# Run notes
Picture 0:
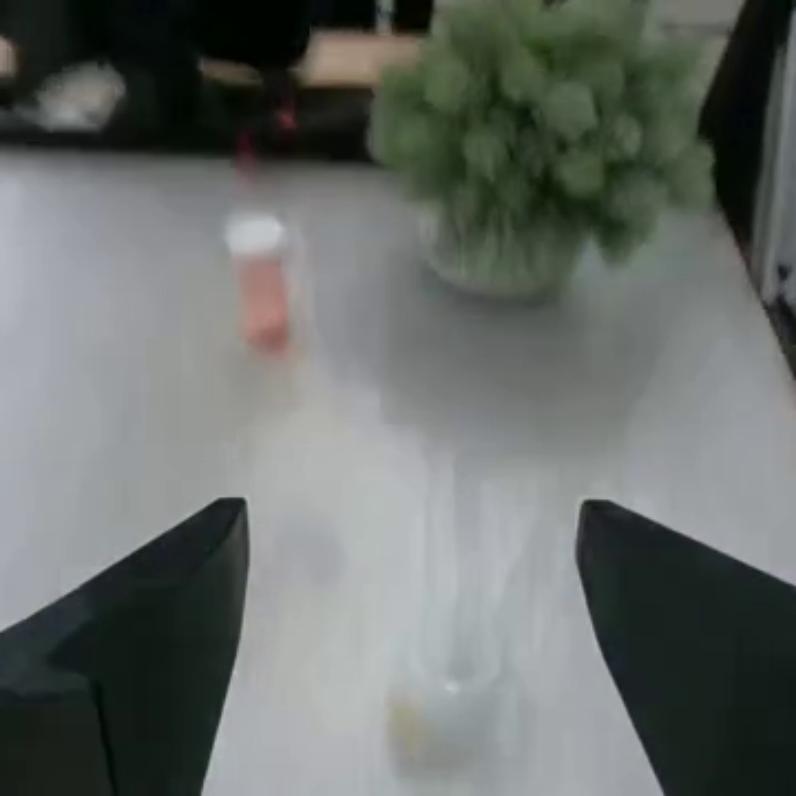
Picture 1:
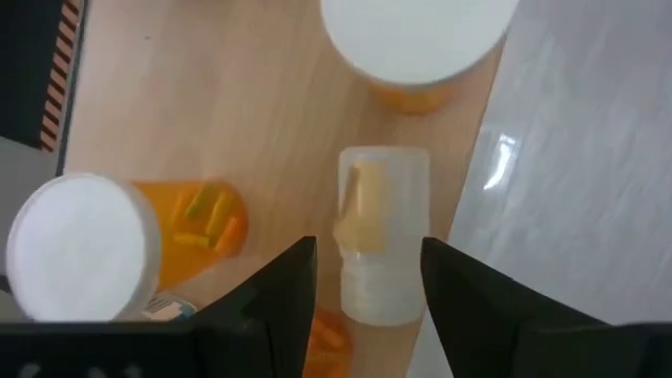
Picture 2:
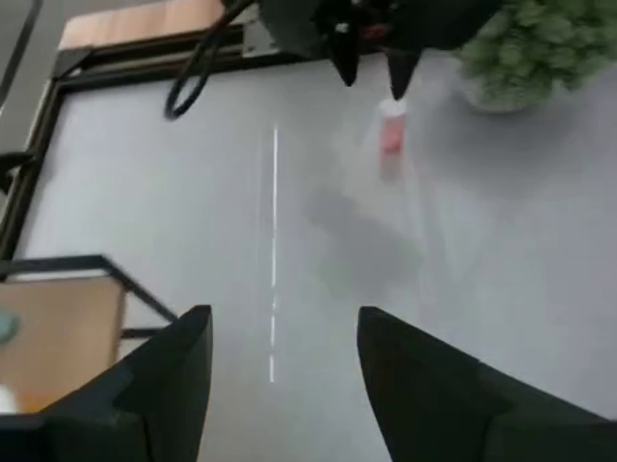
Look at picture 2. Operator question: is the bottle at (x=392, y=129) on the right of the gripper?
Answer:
yep
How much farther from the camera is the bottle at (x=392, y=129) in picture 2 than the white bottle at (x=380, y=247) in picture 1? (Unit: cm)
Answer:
32.4
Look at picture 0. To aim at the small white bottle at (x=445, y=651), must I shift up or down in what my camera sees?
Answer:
down
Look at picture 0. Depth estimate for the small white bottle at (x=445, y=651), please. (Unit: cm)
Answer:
26.7
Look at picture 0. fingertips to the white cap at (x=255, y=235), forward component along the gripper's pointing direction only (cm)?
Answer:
23.2
